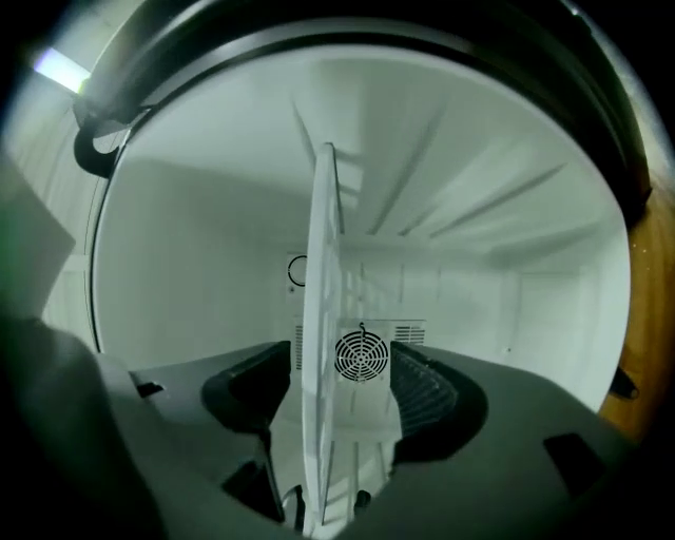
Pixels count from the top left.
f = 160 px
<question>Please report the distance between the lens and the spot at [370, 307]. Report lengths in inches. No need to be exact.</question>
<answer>Roughly 9 in from the viewpoint.</answer>
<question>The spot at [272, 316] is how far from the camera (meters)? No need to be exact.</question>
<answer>Around 0.24 m.</answer>
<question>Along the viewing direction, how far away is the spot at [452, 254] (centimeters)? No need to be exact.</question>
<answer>The camera is 22 cm from the spot at [452, 254].</answer>
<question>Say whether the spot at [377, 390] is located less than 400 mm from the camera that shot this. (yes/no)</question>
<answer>yes</answer>
